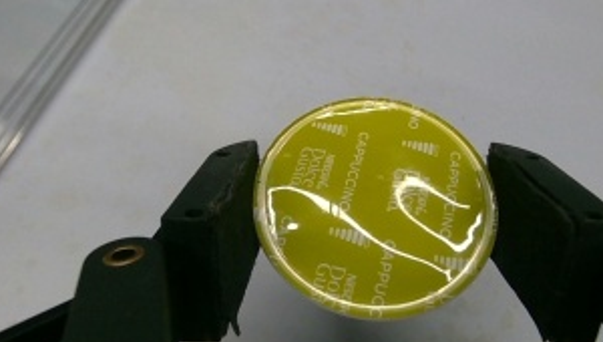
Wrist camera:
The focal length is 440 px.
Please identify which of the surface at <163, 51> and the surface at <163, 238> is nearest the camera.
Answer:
It looks like the surface at <163, 238> is nearer.
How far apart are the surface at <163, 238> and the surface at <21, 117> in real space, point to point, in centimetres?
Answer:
Roughly 14.4 cm.
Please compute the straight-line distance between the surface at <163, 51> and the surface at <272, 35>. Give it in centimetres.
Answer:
~5.0 cm
